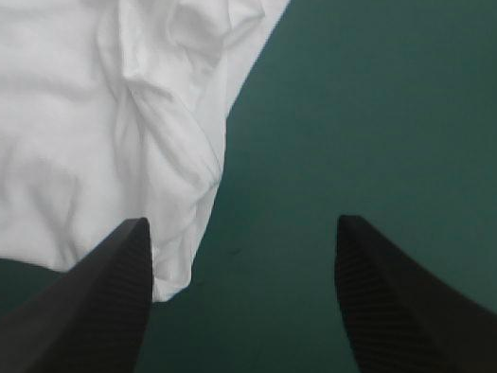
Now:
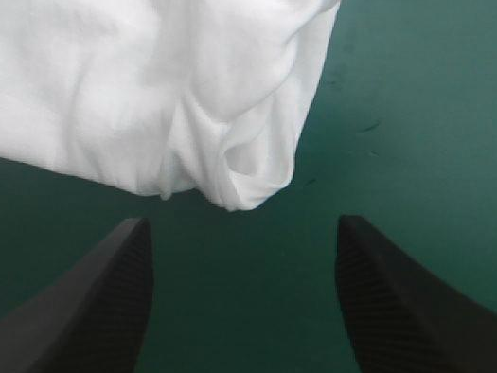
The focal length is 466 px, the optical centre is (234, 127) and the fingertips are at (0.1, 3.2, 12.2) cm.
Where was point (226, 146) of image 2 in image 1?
[156, 261]
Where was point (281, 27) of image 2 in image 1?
[189, 200]
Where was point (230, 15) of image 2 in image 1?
[163, 192]
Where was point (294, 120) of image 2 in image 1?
[192, 247]
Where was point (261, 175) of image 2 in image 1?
[172, 280]
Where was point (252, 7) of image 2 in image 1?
[175, 189]
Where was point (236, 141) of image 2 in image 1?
[162, 258]
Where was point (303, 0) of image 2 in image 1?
[200, 187]
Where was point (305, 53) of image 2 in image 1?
[201, 210]
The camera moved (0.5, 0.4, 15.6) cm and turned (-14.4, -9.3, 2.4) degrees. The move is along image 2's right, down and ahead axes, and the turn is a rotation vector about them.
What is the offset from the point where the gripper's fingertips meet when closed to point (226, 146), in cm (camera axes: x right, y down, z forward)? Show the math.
Same point in image 1: (156, 261)
Lens distortion: small, but the point shifts too little to triangulate reliably
Estimated depth ≈ 17.4 cm
Right of the camera = (x - centre x) × depth / focal length = (226 - 234) × 17.4 / 466 = -0.3 cm
Down from the camera = (y - centre y) × depth / focal length = (146 - 127) × 17.4 / 466 = 0.7 cm
From the fingertips = (right, down, depth) - fingertips = (-0.3, 0.7, 17.4) - (0.1, 3.2, 12.2) = (-0.4, -2.5, 5.2) cm
Between the fingers? no
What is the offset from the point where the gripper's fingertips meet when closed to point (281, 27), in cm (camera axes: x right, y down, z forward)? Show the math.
Same point in image 1: (189, 200)
Lens distortion: small
Without the rotation = (189, 200) rotated by (14.4, 9.3, -2.4) degrees = (266, 82)
Disparity in y = 82 - 27 = 55 px
Pixels from centre = 82 - 127 = -45 px
Depth = (focal length × move down - pixels from centre × move ahead) / disparity = (466 × 0.4 - (-45) × 15.6) / 55 = (186.4 - (-702)) / 55 = 888.4 / 55 = 16.2 cm
Right of the camera = (x - centre x) × depth / focal length = (281 - 234) × 16.2 / 466 = 1.6 cm
Down from the camera = (y - centre y) × depth / focal length = (27 - 127) × 16.2 / 466 = -3.5 cm
From the fingertips = (right, down, depth) - fingertips = (1.6, -3.5, 16.2) - (0.1, 3.2, 12.2) = (1.5, -6.7, 4.0) cm
Between the fingers? no
